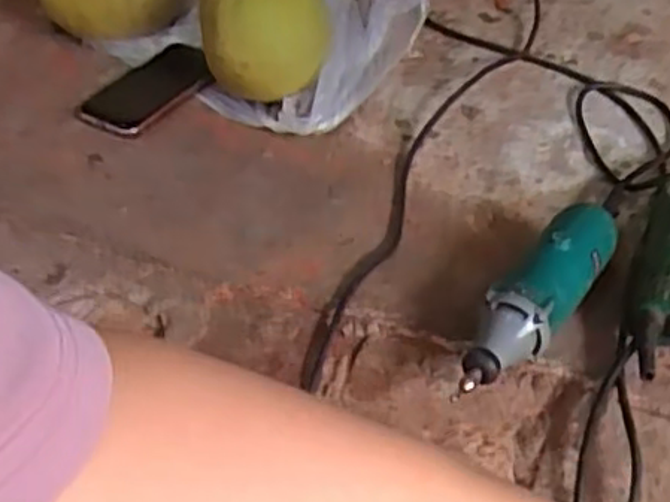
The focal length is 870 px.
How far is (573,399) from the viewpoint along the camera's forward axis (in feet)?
1.910

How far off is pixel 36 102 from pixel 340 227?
34.4cm

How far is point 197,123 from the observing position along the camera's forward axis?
834 millimetres

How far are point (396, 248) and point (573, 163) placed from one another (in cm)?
21.8

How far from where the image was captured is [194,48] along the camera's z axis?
91.4 cm

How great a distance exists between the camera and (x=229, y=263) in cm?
68.7

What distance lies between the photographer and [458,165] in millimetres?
803

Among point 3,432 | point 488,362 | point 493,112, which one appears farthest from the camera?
point 493,112

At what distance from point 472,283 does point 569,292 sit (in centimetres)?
7.5

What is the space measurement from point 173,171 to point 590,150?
390mm

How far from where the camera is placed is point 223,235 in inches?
27.93

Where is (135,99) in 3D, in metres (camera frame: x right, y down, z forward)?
(-0.210, -0.159, 0.935)

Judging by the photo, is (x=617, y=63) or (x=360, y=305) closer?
(x=360, y=305)

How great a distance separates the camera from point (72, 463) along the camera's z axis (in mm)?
198

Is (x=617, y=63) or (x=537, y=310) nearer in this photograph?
(x=537, y=310)

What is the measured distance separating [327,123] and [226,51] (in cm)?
11.2

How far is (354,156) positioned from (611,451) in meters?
0.375

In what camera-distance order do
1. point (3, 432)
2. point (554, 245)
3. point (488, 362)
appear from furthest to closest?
point (554, 245)
point (488, 362)
point (3, 432)

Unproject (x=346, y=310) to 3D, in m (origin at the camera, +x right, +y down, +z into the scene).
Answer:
(0.009, 0.044, 0.644)

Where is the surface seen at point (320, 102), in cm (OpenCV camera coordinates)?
(-1.3, -13.7, 81.4)

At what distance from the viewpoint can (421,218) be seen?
0.747 m

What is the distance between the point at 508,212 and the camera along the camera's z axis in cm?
75.5

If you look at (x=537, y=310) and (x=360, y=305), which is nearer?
(x=537, y=310)
